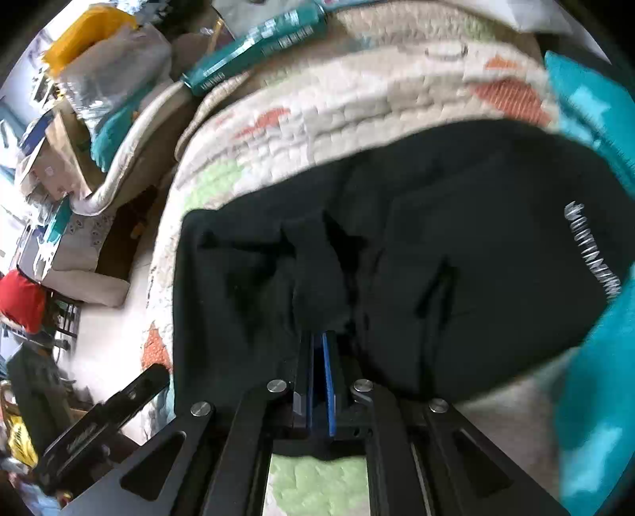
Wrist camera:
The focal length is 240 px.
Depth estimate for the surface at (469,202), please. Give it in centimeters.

About 11.7 cm.

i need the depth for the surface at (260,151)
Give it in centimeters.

About 25.7 cm.

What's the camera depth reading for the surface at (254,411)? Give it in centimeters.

About 6.4 cm.

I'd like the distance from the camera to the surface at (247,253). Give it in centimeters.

About 16.2 cm.

